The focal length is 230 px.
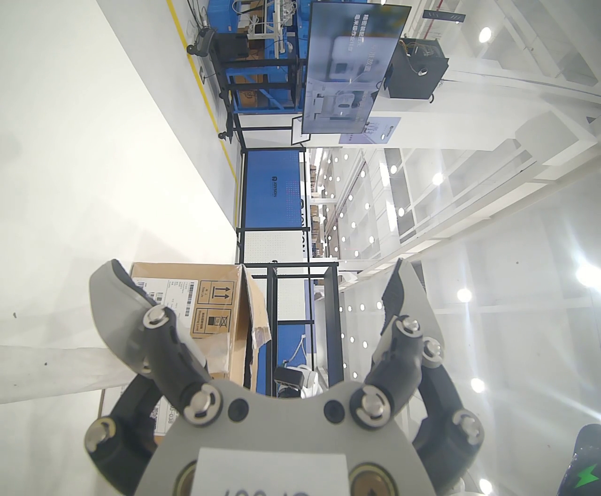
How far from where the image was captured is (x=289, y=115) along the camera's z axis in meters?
3.298

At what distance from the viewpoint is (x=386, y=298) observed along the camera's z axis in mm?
111

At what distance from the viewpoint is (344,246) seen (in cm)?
620.9

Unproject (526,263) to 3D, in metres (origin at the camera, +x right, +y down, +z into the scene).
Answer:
(4.107, 0.199, 3.593)

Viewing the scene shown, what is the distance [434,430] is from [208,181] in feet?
8.454

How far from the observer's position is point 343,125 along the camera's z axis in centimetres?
281.3

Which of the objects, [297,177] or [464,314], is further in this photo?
[464,314]

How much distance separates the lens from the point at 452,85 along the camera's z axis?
3.283 m

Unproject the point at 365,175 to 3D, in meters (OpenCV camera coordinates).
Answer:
(1.999, -1.958, 5.704)

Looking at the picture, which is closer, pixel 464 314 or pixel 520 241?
pixel 520 241

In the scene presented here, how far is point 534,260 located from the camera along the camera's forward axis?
3.501 metres

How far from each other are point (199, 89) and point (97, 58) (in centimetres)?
234.8

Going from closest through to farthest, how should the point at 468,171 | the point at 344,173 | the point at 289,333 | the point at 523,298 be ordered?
the point at 289,333, the point at 523,298, the point at 468,171, the point at 344,173

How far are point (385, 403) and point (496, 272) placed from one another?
18.011 ft

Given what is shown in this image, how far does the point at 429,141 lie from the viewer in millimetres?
3752

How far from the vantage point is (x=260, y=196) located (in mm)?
3691

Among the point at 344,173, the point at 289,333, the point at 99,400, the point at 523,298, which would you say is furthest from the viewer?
the point at 344,173

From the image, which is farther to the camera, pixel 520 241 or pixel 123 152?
pixel 520 241

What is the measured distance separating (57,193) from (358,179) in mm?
6343

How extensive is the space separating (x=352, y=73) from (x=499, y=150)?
11.498ft

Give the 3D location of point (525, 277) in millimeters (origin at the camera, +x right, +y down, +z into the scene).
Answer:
(4071, 432, 3583)

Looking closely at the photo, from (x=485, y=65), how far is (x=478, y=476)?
22.859 feet

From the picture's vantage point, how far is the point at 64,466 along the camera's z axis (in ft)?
0.633
